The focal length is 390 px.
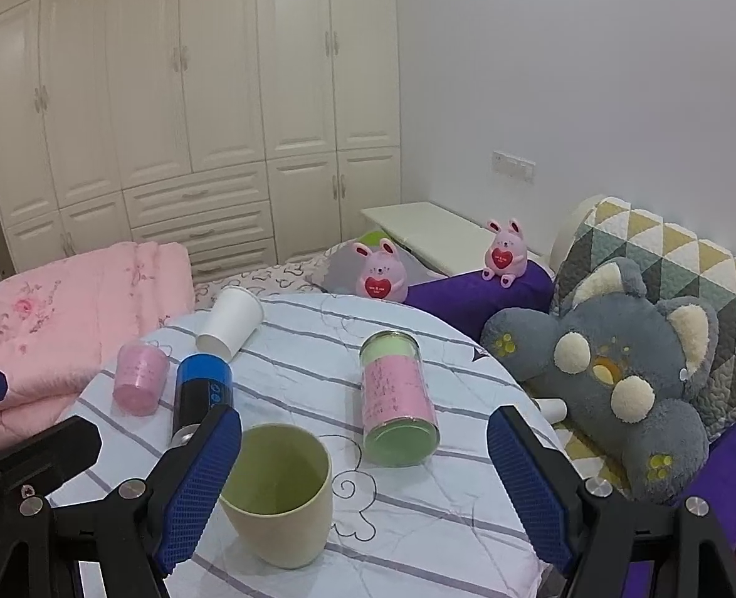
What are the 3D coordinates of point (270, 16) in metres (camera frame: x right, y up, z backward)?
(-0.489, 1.450, -1.548)

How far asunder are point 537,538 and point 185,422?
315 mm

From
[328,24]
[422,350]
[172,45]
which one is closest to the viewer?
[422,350]

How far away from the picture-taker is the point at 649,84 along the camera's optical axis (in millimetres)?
728

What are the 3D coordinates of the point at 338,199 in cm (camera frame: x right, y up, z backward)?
(-16.6, 57.5, -217.4)

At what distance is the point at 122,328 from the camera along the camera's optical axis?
88.3cm

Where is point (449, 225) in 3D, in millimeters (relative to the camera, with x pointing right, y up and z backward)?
(364, 326, -1682)

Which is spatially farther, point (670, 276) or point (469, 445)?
point (670, 276)

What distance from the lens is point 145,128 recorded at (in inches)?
61.97

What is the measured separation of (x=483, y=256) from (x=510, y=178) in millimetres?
349

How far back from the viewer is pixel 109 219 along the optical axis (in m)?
1.683

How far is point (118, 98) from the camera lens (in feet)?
4.706

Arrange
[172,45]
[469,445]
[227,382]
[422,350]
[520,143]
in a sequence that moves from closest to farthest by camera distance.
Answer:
1. [469,445]
2. [227,382]
3. [422,350]
4. [520,143]
5. [172,45]

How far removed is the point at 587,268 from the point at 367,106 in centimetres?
158.3

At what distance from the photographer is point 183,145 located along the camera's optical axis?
5.580ft

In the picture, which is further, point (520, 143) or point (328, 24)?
point (328, 24)

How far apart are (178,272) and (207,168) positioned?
2.542ft

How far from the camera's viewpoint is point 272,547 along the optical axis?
210mm

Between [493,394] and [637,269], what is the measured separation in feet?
1.956

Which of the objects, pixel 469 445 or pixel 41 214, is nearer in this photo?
pixel 469 445

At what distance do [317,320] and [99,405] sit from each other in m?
0.327

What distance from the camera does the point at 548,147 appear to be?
3.857 feet

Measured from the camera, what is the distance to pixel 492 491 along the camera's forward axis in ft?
0.975
